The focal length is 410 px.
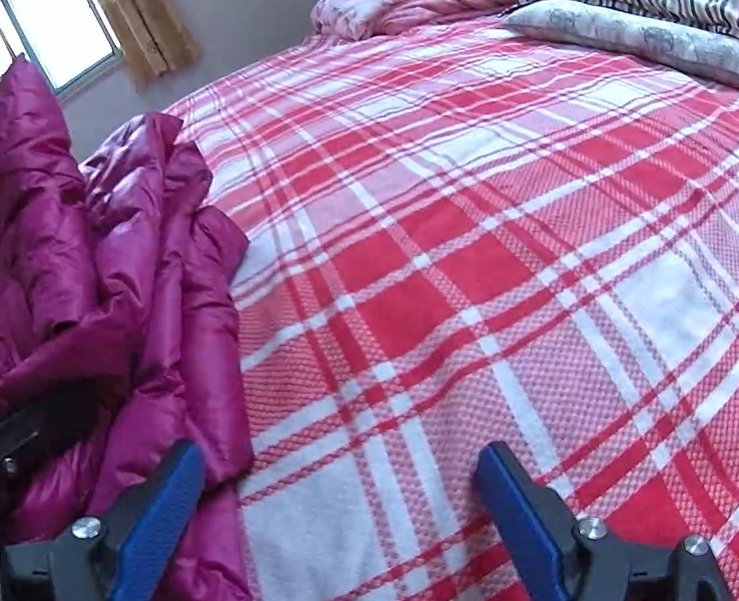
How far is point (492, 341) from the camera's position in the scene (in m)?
0.152

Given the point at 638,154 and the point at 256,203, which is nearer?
the point at 638,154

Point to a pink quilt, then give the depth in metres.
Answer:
(415,5), 0.636 metres

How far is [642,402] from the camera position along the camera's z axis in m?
0.115

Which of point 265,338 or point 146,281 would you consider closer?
point 146,281

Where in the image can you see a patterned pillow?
(679, 41)

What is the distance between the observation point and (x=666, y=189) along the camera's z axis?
0.175 m

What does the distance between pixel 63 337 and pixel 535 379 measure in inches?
6.62

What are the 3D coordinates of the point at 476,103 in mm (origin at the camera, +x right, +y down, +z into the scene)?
(90, -163, 302)

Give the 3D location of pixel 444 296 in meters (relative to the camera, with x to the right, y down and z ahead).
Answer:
(0.032, -0.002, 0.175)

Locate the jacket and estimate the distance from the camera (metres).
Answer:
(98, 296), 0.131 metres

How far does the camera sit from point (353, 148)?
308 millimetres

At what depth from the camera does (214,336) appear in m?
0.163

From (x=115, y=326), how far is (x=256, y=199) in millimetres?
199

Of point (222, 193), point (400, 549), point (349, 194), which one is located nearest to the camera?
point (400, 549)

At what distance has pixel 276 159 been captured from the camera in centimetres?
34.7

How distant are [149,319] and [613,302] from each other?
0.185m

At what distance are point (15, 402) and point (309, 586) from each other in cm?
12.4

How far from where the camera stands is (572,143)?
22.5 centimetres

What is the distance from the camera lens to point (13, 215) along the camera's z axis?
13.1 cm
